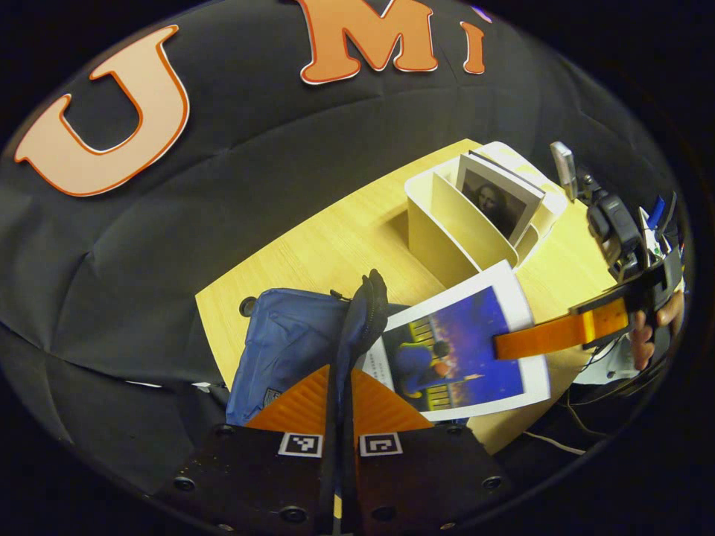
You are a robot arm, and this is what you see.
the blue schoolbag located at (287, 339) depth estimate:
36.2cm
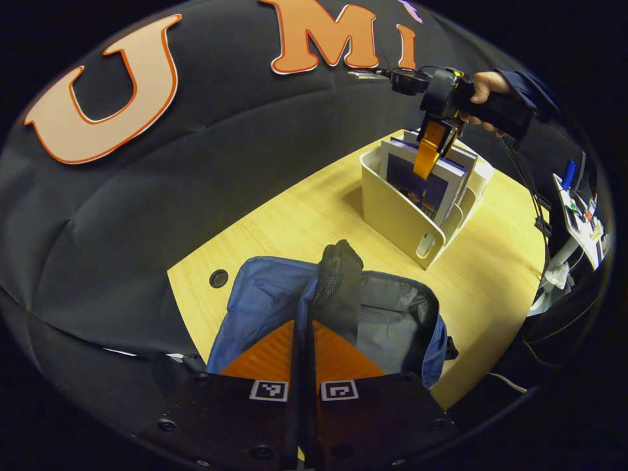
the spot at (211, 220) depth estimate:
50.6cm
